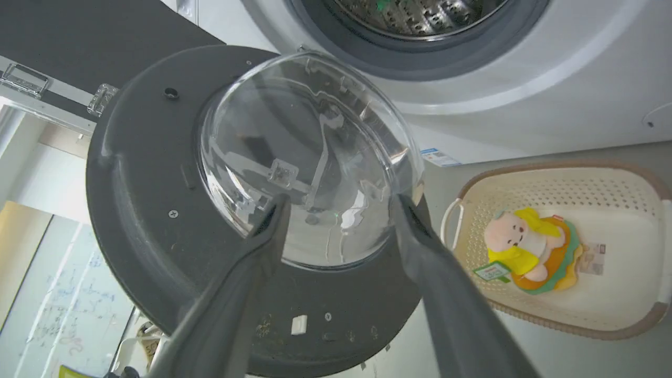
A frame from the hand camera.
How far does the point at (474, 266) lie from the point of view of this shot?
~18.4 in.
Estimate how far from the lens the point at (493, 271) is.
~17.3 in.
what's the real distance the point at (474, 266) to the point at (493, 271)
~1.3 in.
